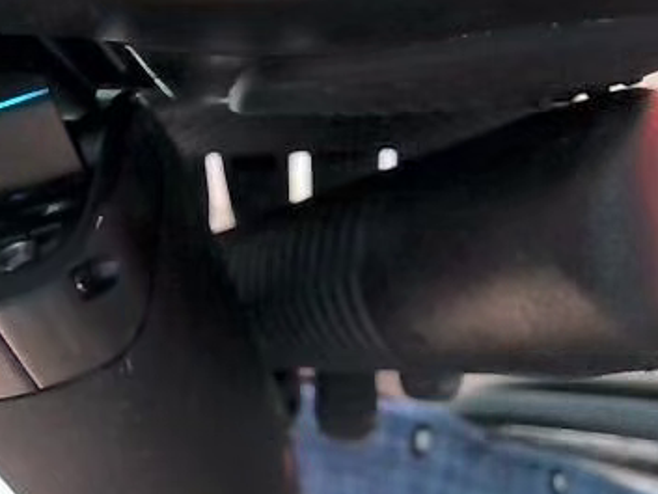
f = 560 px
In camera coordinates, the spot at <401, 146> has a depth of 9.1 cm.
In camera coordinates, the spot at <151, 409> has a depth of 6.4 cm.
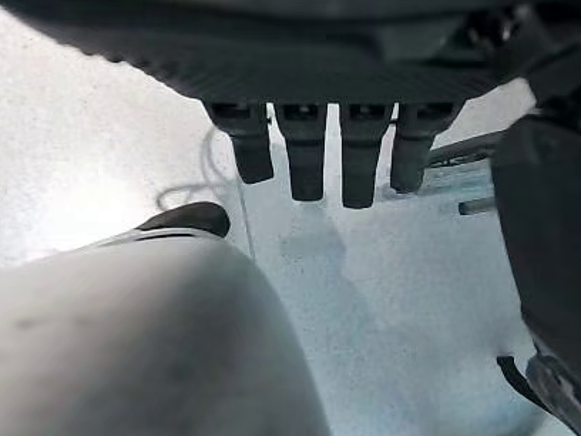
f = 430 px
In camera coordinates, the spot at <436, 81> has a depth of 6.6 cm.
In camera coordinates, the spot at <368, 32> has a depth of 5.1 cm.
